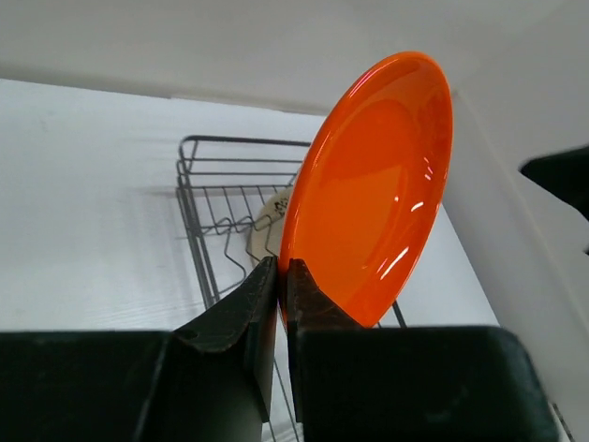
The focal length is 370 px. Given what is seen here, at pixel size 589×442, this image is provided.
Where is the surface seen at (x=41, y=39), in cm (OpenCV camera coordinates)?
(-30.5, -21.8, 44.1)

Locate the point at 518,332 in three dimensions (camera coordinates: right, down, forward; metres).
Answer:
(0.513, 0.256, 0.827)

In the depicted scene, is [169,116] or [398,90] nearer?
[398,90]

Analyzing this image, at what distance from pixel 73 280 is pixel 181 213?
6.20 inches

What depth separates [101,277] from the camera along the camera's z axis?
420 mm

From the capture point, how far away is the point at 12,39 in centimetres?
42.9

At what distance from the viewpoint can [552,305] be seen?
2.532 feet

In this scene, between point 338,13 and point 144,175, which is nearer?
point 144,175

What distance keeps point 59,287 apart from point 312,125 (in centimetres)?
53.8

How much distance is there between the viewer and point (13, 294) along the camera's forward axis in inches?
14.51

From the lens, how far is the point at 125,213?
467mm

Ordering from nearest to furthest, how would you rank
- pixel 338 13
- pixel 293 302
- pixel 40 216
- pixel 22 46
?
pixel 293 302, pixel 40 216, pixel 22 46, pixel 338 13

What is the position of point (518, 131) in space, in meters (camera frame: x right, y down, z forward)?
(0.492, -0.197, 0.799)

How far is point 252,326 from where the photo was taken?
0.259ft

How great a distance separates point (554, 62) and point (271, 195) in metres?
0.643

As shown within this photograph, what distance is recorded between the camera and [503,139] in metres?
0.824

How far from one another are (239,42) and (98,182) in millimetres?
284

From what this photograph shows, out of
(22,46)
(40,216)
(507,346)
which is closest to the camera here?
(507,346)

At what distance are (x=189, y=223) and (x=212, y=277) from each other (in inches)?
3.33

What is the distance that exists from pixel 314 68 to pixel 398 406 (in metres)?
0.685

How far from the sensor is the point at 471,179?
0.887 meters

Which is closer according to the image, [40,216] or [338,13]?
[40,216]

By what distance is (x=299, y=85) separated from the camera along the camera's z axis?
68.3 centimetres
